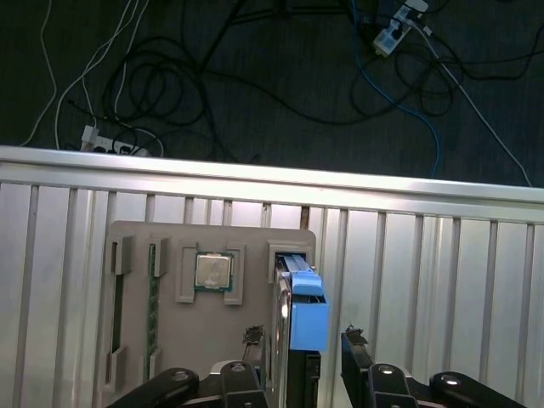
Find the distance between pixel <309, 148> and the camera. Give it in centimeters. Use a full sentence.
The z-distance from the camera to pixel <309, 148> is 111.4 centimetres.
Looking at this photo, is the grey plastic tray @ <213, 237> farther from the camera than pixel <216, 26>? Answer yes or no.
no
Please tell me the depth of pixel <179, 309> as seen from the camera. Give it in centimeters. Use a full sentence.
The camera depth at pixel <179, 309> is 33.2 centimetres.
